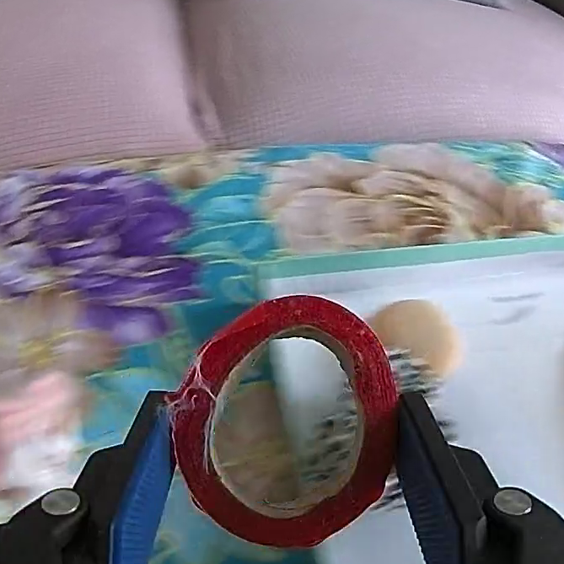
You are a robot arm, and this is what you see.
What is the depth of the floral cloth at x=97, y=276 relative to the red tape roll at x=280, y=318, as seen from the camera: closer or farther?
farther
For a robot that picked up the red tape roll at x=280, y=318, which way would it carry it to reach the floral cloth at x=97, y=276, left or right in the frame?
left
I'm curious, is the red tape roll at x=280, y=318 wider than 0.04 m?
yes
